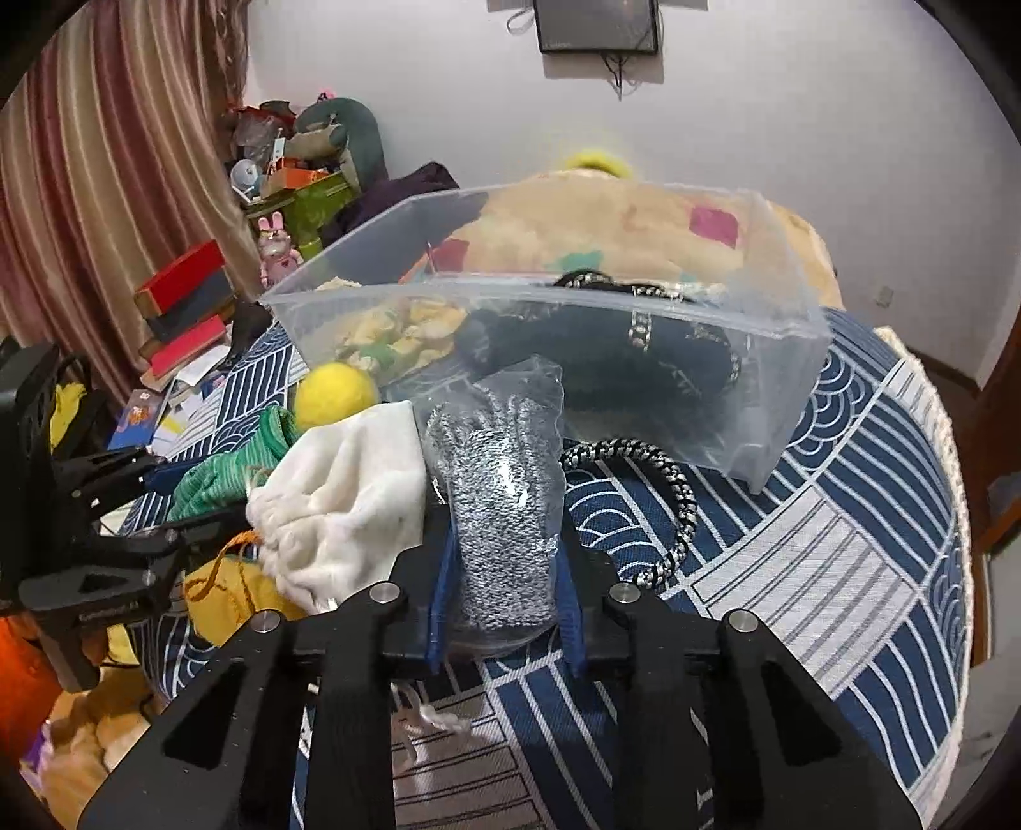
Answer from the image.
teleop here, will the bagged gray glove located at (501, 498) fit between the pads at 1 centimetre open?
No

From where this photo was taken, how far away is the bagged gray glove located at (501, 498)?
~10.9 centimetres

